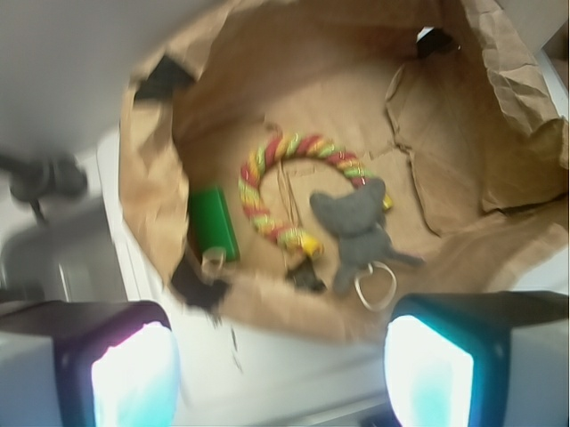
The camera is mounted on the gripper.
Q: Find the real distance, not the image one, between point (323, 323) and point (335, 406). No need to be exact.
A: about 6 in
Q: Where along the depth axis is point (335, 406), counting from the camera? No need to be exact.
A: about 9 in
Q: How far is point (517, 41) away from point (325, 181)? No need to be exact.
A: about 6 in
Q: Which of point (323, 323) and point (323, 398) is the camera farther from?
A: point (323, 398)
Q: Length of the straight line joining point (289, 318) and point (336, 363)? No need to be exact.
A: about 5 in
